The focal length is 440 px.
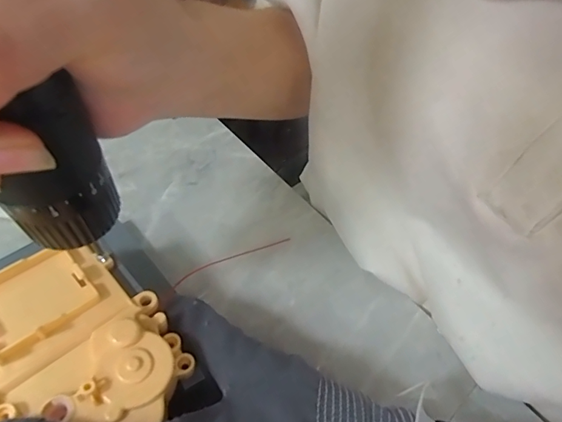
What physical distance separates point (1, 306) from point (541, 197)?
0.21 metres

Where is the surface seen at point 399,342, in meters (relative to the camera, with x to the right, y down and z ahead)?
(0.069, 0.076, 0.255)

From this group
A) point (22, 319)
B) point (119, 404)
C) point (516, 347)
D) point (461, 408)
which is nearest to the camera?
point (119, 404)

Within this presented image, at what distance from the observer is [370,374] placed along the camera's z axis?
243 millimetres

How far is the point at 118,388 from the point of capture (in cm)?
16.8

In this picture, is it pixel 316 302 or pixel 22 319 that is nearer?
pixel 22 319

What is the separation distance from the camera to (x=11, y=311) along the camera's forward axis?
7.38 inches

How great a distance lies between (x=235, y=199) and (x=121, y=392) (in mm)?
156

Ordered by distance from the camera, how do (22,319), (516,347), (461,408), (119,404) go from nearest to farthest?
1. (119,404)
2. (22,319)
3. (516,347)
4. (461,408)

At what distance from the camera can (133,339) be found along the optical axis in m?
0.18

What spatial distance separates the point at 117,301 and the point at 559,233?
18.2 centimetres

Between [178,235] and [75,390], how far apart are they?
0.394 feet

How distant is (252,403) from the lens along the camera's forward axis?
17.4 centimetres

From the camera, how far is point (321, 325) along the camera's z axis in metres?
0.26

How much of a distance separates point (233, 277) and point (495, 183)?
159mm

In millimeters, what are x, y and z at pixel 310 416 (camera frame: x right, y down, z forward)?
(12, 79, 174)

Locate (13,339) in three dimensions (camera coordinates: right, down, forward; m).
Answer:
(-0.103, 0.049, 0.181)

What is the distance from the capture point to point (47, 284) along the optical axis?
19.5 cm

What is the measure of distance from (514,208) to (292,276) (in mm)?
142

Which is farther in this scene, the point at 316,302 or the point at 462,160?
the point at 316,302

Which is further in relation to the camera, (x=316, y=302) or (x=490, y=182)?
(x=316, y=302)

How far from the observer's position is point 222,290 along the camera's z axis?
26.4cm

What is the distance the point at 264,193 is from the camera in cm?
30.8
